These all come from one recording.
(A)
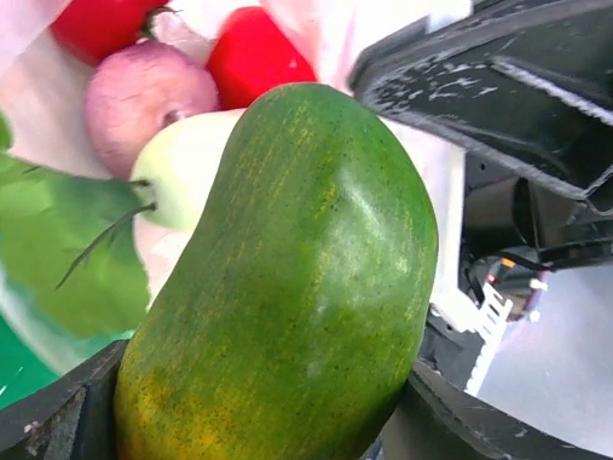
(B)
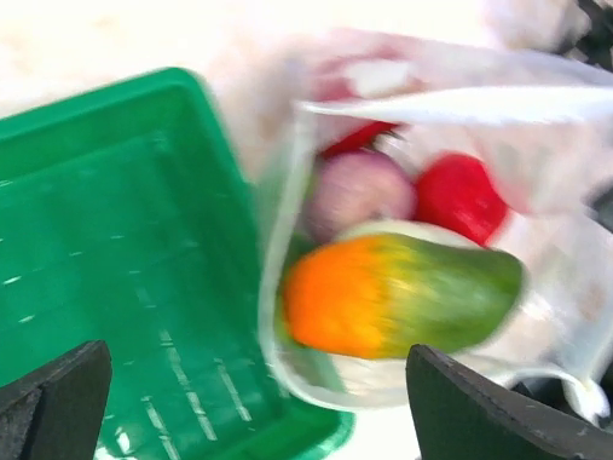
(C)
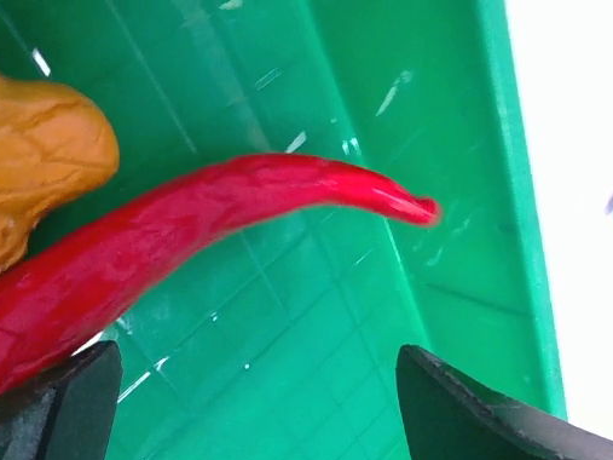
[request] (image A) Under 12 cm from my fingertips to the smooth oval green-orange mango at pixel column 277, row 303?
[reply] Yes.
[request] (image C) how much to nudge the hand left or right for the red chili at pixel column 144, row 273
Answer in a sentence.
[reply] I'd say 2.7 cm left.
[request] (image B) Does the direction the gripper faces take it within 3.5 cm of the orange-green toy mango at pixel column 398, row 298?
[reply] No.
